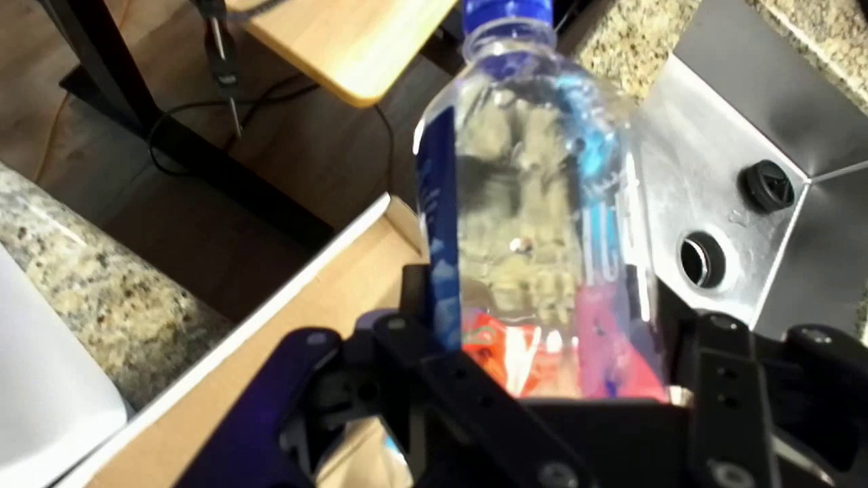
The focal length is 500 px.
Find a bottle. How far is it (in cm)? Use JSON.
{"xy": [531, 207], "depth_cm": 13.7}
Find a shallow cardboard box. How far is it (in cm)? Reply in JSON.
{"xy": [344, 285], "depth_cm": 40.9}
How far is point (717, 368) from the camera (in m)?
0.10
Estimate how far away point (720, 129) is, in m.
0.86
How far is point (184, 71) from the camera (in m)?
1.27
